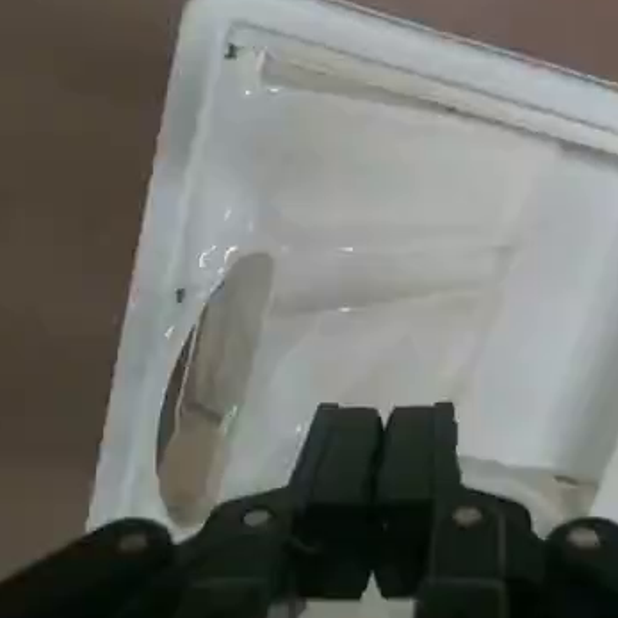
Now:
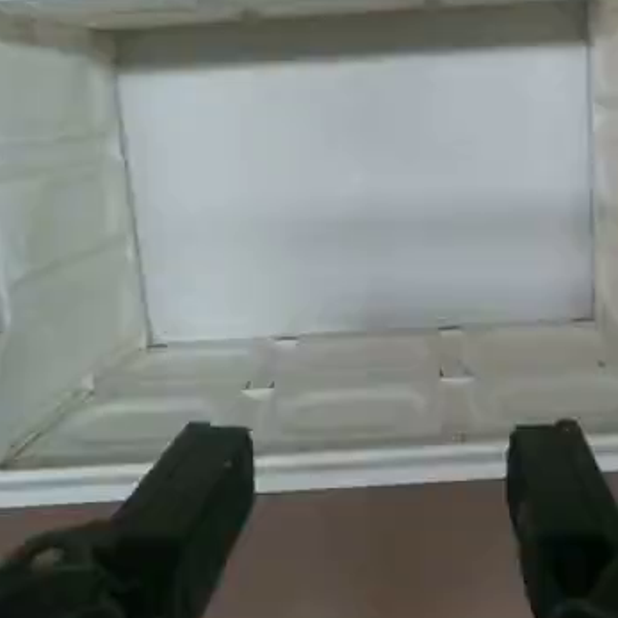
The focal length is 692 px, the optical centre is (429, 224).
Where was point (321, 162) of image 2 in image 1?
[519, 278]
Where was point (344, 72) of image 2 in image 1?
[590, 186]
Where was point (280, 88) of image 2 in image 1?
[510, 179]
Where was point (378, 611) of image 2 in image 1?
out of view
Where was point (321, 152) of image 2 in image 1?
[524, 266]
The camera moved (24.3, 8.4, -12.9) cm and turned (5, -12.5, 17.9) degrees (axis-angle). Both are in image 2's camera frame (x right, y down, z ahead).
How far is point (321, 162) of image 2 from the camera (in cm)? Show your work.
Same point in image 1: (519, 278)
Lens distortion: small
Without the rotation = (519, 278) rotated by (-5, 12.5, -17.9) degrees = (702, 286)
Shift in x = 702 - 321 = 381 px
Pixels from centre = 702 - 429 = 273 px
Depth = (focal length * move right - pixels from centre * move ahead) / shift = (692 * 24.3 - 273 * (-12.9)) / 381 = (16815.6 - (-3521.7)) / 381 = 20337.3 / 381 = 53.4 cm
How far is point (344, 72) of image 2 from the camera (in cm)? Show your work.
Same point in image 1: (590, 186)
Lens distortion: small
Without the rotation = (590, 186) rotated by (-5, 12.5, -17.9) degrees = (745, 169)
Shift in x = 745 - 344 = 401 px
Pixels from centre = 745 - 429 = 316 px
Depth = (focal length * move right - pixels from centre * move ahead) / shift = (692 * 24.3 - 316 * (-12.9)) / 401 = (16815.6 - (-4076.4)) / 401 = 20892 / 401 = 52.1 cm
